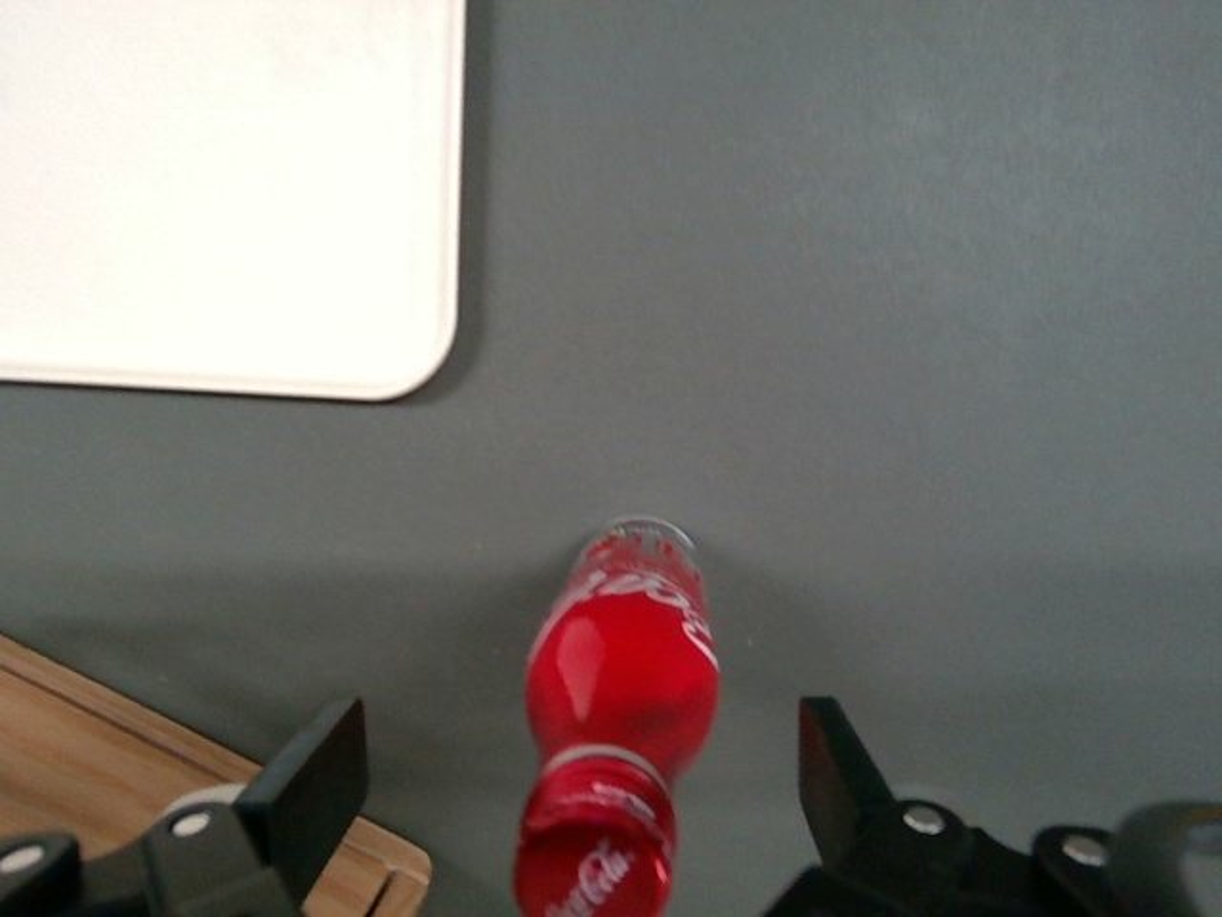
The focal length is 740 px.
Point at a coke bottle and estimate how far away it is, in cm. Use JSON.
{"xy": [623, 728], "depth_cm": 15.1}
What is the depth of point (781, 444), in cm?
29.1
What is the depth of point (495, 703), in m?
0.30
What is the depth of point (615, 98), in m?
0.28
